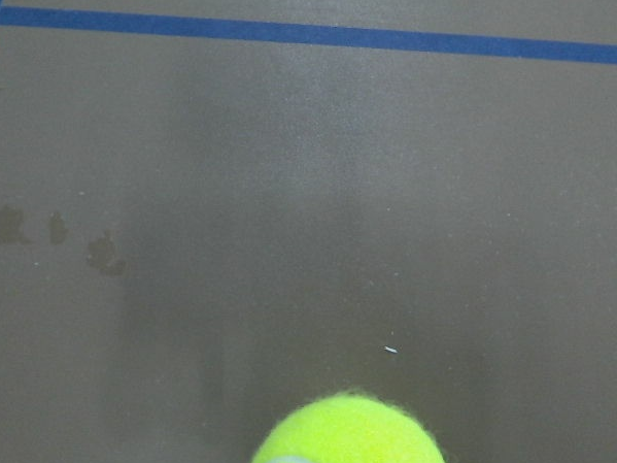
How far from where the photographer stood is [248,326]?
0.659 feet

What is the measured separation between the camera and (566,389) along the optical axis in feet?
0.656

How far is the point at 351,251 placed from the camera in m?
0.208

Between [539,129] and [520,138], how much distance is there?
0.41 inches

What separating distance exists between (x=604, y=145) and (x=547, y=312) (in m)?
0.084

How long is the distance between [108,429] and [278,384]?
0.231 ft

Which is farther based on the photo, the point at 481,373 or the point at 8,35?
the point at 8,35

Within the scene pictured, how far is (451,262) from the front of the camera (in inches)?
8.22

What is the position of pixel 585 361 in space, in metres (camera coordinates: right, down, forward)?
(0.117, 0.055, 0.203)

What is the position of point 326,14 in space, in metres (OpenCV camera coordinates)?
(0.009, -0.105, 0.230)

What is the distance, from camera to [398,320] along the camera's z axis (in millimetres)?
203

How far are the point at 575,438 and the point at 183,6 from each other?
260 mm

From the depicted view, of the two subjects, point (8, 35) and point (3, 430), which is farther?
point (8, 35)

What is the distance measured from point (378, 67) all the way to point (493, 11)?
0.216 feet

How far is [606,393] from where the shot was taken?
20.0cm

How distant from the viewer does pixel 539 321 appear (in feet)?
0.673

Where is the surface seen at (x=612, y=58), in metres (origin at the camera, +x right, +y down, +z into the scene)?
(0.148, -0.084, 0.231)

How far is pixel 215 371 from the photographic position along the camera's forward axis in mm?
197

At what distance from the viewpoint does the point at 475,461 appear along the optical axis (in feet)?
0.634

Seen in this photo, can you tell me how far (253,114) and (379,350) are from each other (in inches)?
4.68

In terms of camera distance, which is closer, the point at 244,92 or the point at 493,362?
the point at 493,362
